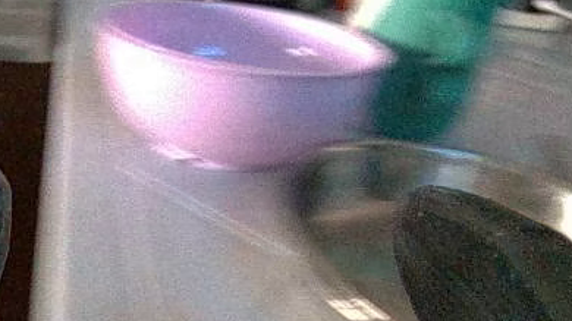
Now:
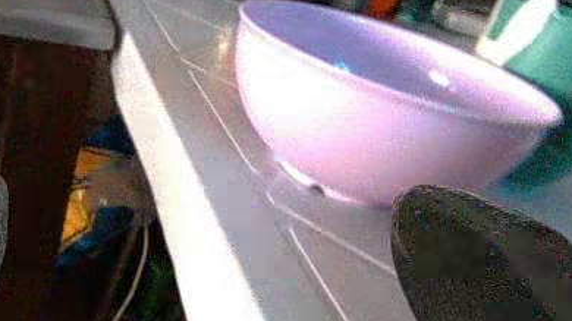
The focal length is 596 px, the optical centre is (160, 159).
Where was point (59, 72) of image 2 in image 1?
[13, 87]
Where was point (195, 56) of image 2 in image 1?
hidden
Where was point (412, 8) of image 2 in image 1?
out of view
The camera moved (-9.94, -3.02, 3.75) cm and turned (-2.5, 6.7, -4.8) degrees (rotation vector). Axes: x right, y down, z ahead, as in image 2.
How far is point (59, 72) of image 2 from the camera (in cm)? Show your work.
In image 1: (13, 87)
Lens distortion: small
Without the rotation = (13, 87) rotated by (2.5, -6.7, 4.8) degrees = (-57, 42)
Disparity in x = -57 - 59 = -116 px
Pixels from centre = -57 - 160 = -217 px
Depth = (focal length * move right - pixels from centre * move ahead) / disparity = (596 * (-9.94) - (-217) * 3.75) / (-116) = (-5924.24 - (-813.75)) / (-116) = -5110.49 / (-116) = 44.1 cm
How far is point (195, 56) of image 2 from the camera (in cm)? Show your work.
In image 1: hidden, so can't triangulate
Depth by eye ~ 40.2 cm
